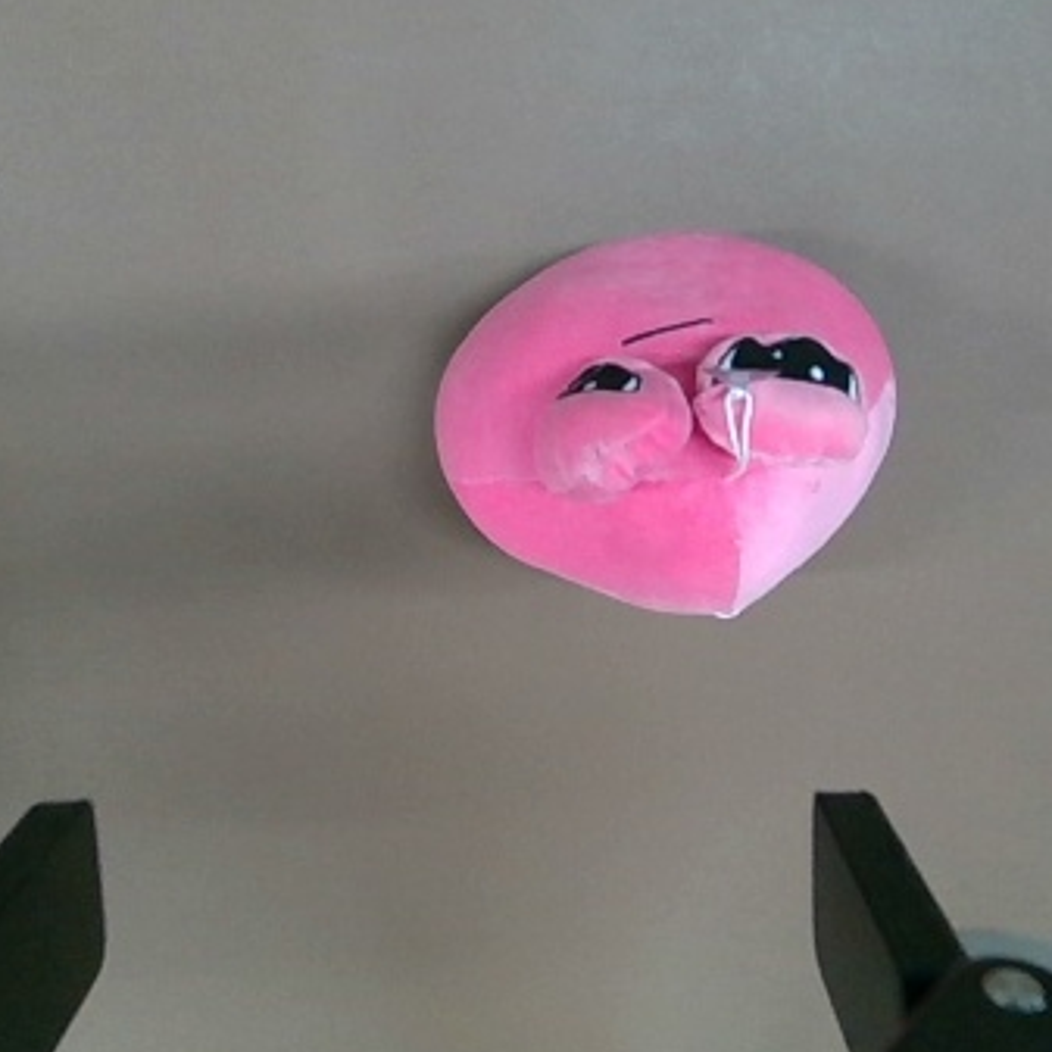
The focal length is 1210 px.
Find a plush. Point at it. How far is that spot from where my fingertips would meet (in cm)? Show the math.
Where the fingertips would meet: pixel (458, 813), depth ≈ 16.4 cm
Plush: pixel (666, 416), depth ≈ 38.1 cm
Forward = object depth - fingertip depth = 38.1 - 16.4 = 21.7 cm
Right of the fingertips ≈ 5.1 cm
Down from the fingertips ≈ -4.6 cm
Distance = √(forward² + right² + down²) = √(21.7² + 5.1² + (-4.6)²) = 22.8 cm
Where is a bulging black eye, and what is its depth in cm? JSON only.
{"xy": [604, 382], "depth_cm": 39.7}
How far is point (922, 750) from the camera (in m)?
0.597
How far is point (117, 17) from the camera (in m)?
0.547
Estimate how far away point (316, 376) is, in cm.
57.4
